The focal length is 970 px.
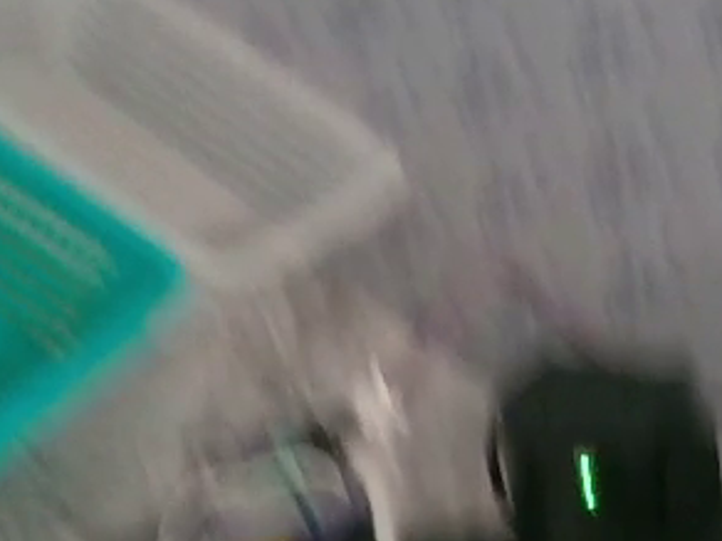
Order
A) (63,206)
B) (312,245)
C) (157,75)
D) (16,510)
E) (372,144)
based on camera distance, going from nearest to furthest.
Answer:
1. (16,510)
2. (63,206)
3. (312,245)
4. (372,144)
5. (157,75)

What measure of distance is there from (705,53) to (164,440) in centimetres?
43.5

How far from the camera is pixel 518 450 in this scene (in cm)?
33.7

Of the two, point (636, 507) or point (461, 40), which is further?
point (461, 40)

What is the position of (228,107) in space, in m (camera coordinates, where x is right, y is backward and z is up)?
(-0.105, -0.777, 0.127)

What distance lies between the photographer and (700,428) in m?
0.332

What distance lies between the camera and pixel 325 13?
785 mm

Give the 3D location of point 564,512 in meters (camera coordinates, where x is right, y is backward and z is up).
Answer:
(0.069, -0.332, -0.082)

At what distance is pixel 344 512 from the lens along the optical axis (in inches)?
14.49

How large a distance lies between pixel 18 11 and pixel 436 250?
1.262 feet

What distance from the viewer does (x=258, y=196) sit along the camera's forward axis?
0.778 meters

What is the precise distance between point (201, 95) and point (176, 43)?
0.149ft

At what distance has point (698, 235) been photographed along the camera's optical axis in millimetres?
725

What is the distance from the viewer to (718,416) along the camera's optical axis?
0.762 metres

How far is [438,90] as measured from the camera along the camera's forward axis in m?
0.769

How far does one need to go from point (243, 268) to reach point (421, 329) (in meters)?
0.317

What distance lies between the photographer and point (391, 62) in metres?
0.776

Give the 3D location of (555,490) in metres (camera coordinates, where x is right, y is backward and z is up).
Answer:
(0.065, -0.331, -0.074)

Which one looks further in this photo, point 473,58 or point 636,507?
point 473,58

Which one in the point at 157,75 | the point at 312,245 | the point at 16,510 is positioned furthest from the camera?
the point at 157,75

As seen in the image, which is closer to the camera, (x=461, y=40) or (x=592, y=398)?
(x=592, y=398)

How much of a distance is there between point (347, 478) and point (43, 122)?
0.503 m

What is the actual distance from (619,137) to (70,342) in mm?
414
